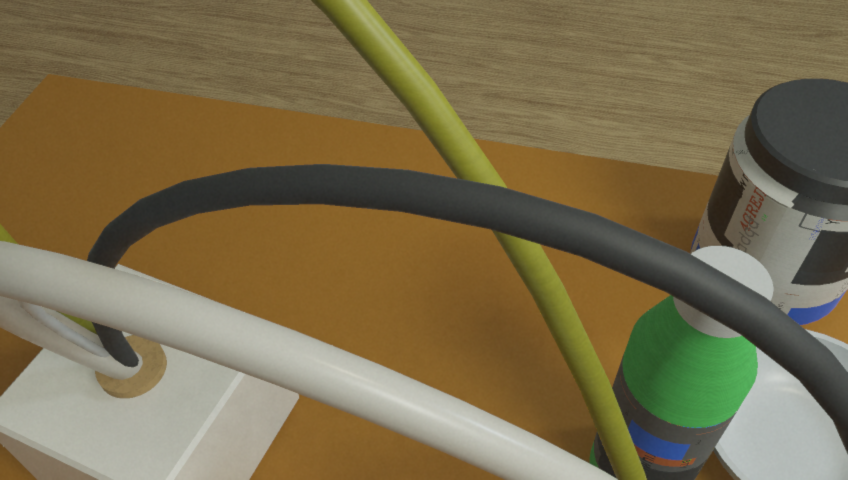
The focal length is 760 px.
### How far is the bottle @ (684, 377) from where the picture was taken? Roughly is fine. Reply in plain English.
About 275mm.

### How far is the spot at (817, 153) from where the picture was taken? Roughly is fine. Reply in plain English.
About 354mm.

### How far is the spot at (278, 340) from where the picture was taken? Roughly is fine. Reply in plain English.
About 177mm.

### How far is the spot at (228, 291) from where the picture was taken? Roughly is fine. Reply in plain English.
About 450mm.

### How far is the spot at (451, 219) from where the picture was taken? Roughly is fine. Reply in plain English.
About 150mm.

### How far is the spot at (235, 474) from where the picture was taken? Roughly is fine. Reply in plain English.
About 356mm.

### How far is the spot at (451, 219) from the bottle @ (684, 377)? Roughly is fine. Reply in plain English.
approx 162mm

### Guess how far the spot at (263, 6) is from the lens. Roughly is fine. Reply in plain English.
Its depth is about 1740mm.

